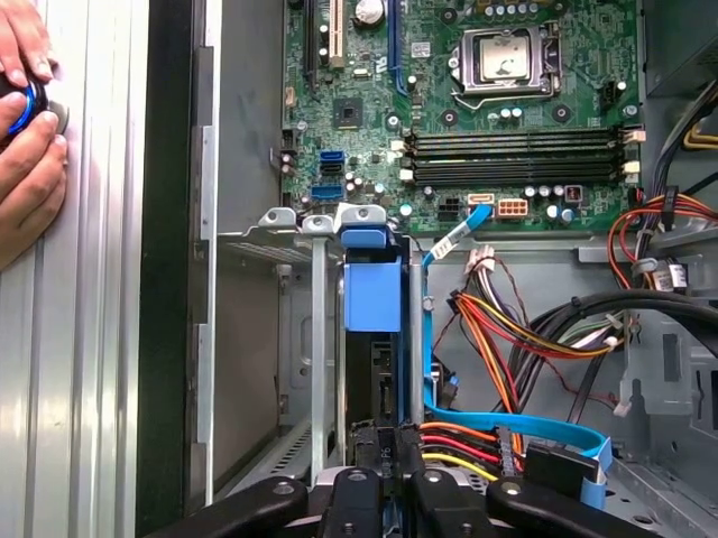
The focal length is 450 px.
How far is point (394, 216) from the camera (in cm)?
31.3
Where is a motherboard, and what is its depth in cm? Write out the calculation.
Position in the image: (430, 109)
Edges: (283, 117), (638, 117)
Apparent size = 638 - 283 = 355 px
True size ≈ 24.7 cm
Distance from the camera = focal length · true size / apparent size = 450 · 24.7 / 355 = 31.3 cm
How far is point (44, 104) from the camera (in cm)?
35.6
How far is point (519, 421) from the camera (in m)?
0.199
